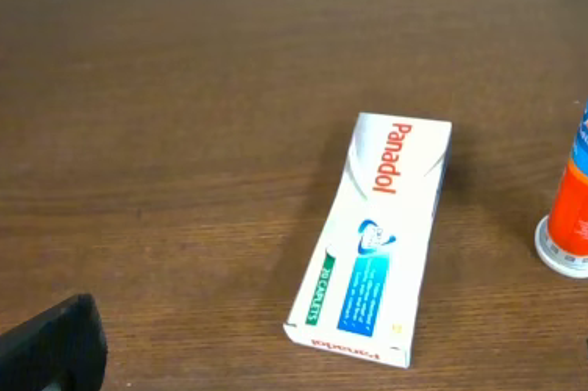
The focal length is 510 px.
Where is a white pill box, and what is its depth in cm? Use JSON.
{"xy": [354, 312], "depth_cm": 20.3}
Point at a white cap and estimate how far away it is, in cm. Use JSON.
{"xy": [579, 266], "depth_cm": 22.7}
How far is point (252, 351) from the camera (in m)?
0.225
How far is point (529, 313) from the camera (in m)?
0.222
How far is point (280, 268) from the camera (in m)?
0.251
